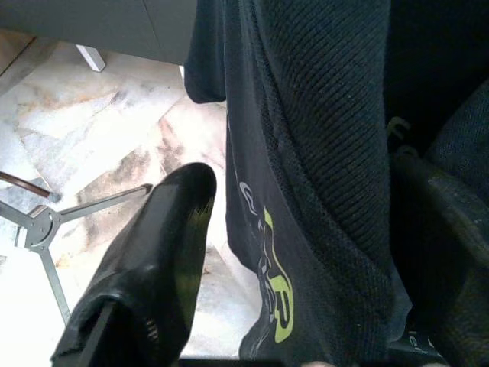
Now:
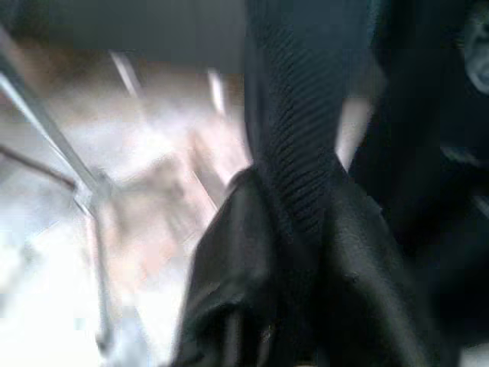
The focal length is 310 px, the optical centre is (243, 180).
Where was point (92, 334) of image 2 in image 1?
hidden
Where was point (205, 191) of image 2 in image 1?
hidden
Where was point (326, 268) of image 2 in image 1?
on the gripper
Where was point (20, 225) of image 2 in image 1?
out of view
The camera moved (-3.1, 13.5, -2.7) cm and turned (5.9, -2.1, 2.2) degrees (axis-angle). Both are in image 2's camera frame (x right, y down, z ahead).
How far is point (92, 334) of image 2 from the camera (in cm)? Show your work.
In image 1: hidden, so can't triangulate
Depth by eye: about 73.1 cm
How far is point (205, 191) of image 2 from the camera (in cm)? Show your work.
In image 1: hidden, so can't triangulate
Depth by eye: about 90.2 cm
